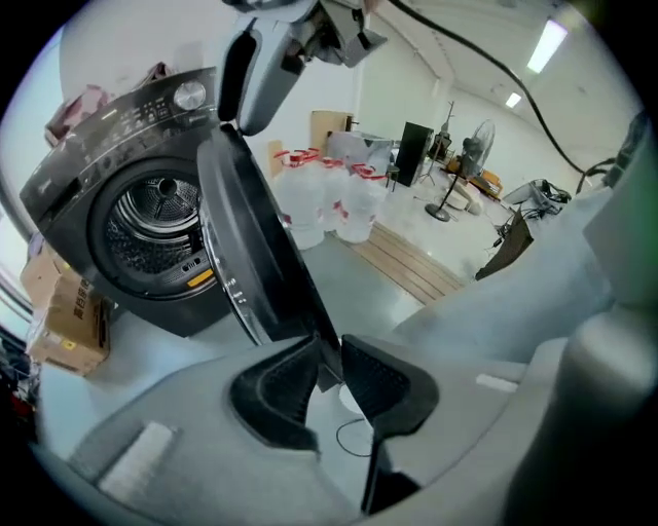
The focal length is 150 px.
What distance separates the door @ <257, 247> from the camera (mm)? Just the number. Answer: 102
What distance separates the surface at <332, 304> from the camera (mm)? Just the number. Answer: 753
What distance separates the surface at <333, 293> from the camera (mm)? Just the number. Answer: 790
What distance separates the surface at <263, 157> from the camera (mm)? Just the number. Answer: 1075
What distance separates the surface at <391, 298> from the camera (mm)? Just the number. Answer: 811
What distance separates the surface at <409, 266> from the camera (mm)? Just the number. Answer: 1060
